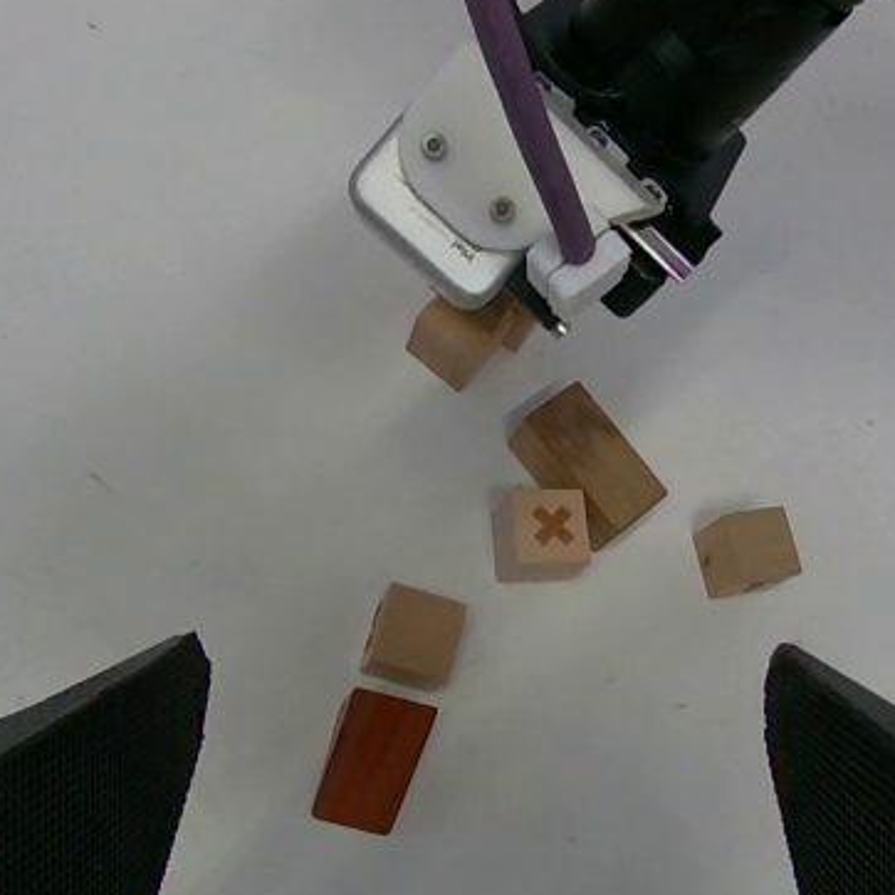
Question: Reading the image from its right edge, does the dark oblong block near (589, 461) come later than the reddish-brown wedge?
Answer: no

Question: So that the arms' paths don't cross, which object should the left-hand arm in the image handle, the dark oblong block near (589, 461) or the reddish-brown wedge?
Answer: the reddish-brown wedge

